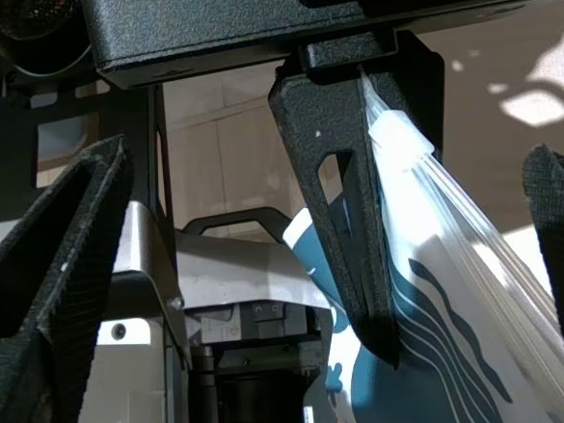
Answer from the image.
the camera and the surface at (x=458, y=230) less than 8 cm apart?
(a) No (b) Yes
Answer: a
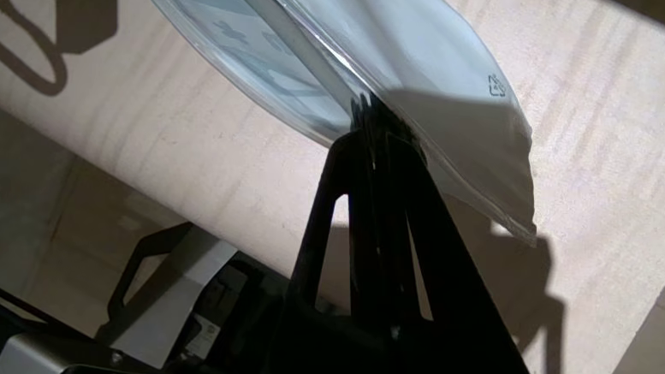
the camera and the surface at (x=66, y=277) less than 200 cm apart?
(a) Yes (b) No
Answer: a
